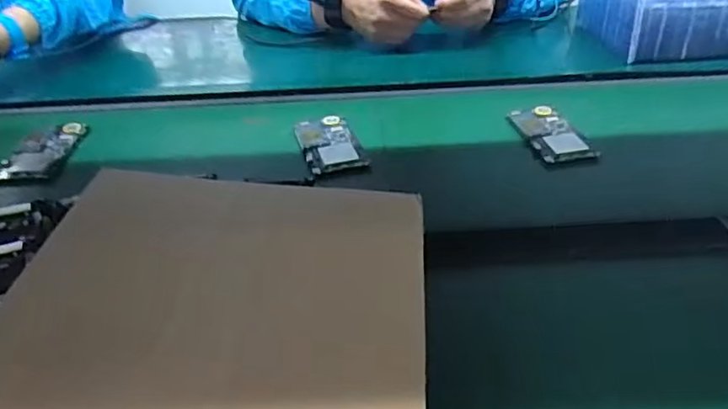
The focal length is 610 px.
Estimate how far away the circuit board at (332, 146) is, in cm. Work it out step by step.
Edges: (302, 155), (359, 141)
Actual span ≈ 6.8 cm
Span in the image = sqrt((359 - 302)^2 + (155 - 141)^2) = 59 px
Distance = focal length * actual span / span in the image = 610 * 6.8 / 59 = 70.3 cm
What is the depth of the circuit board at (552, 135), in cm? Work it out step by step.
Edges: (507, 115), (598, 155)
Actual span ≈ 11.7 cm
Span in the image = sqrt((598 - 507)^2 + (155 - 115)^2) = 99 px
Distance = focal length * actual span / span in the image = 610 * 11.7 / 99 = 72.1 cm
